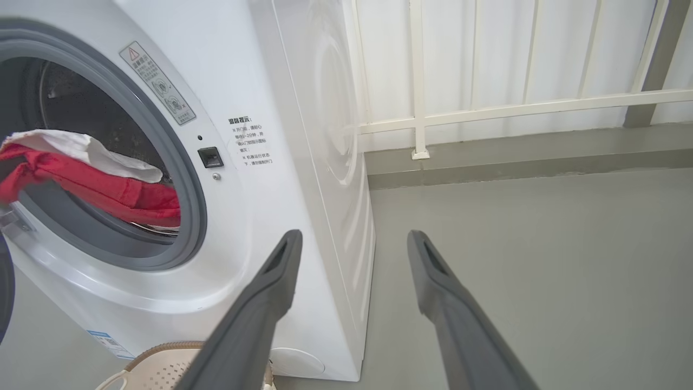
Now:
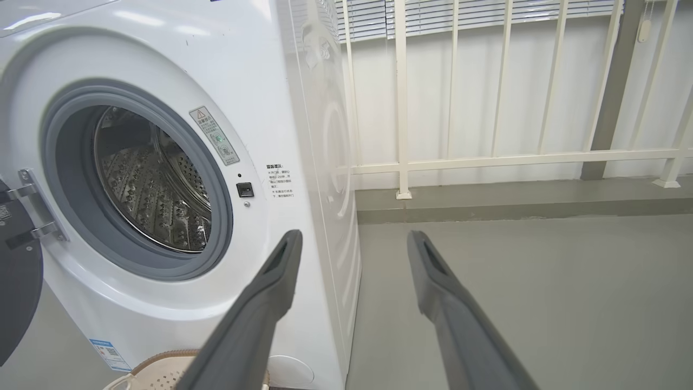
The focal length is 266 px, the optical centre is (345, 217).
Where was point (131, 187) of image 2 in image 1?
hidden
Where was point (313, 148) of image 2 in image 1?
[296, 91]
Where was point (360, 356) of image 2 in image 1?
[377, 339]
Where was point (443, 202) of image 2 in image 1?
[465, 161]
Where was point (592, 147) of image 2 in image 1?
[643, 87]
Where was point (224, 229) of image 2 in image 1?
[196, 210]
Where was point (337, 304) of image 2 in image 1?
[346, 290]
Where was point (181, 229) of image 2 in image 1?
hidden
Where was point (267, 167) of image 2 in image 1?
[230, 122]
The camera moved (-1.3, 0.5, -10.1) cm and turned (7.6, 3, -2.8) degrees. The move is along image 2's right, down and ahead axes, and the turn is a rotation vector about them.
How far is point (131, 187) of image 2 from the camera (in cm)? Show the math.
Match in image 1: hidden, so can't triangulate
Depth by eye ~ 68.0 cm
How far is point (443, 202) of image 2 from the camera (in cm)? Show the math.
Match in image 1: (465, 161)
Lens distortion: small
Corrected for the turn = (465, 161) rotated by (-7.6, -3, 2.8) degrees = (448, 203)
Shift in x = 448 - 443 = 5 px, too small to triangulate
Depth by eye ~ 125.3 cm
